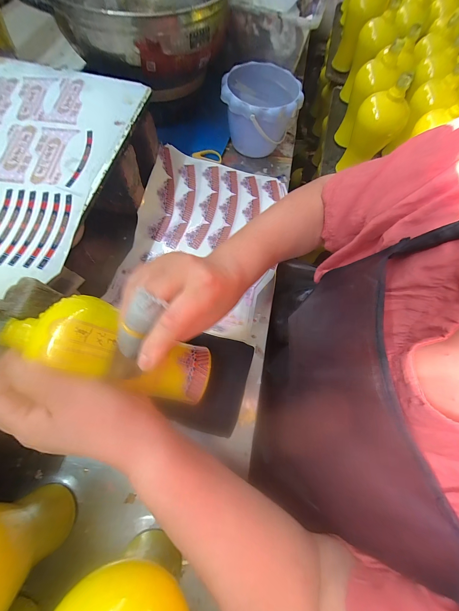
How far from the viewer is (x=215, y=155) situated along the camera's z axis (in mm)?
524

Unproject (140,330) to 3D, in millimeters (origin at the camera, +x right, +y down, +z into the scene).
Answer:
(-66, 18, 175)

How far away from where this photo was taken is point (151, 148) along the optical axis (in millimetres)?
428

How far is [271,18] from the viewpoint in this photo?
0.55m

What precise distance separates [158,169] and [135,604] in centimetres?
56.9

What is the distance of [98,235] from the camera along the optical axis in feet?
1.44

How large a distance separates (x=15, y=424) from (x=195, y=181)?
1.605ft

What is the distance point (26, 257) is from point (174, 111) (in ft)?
1.51

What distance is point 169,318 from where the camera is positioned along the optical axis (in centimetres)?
17.3

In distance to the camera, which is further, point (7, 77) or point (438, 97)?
point (438, 97)

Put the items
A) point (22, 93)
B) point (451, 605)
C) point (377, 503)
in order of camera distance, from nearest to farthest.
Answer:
point (451, 605), point (377, 503), point (22, 93)

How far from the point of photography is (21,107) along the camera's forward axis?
1.169ft

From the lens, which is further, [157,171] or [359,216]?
[157,171]

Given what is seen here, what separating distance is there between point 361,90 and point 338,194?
53.8cm

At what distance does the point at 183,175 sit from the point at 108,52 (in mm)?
205

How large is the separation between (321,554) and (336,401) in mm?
139

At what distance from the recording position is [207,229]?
1.508 ft

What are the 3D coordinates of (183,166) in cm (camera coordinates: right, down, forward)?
(-9.9, -29.6, 50.5)

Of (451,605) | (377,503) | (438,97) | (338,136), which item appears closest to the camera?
(451,605)

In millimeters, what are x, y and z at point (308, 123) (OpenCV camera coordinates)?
(389, -899, 1165)

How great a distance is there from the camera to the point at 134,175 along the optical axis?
39.6cm

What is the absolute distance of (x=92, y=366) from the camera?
20.3 cm
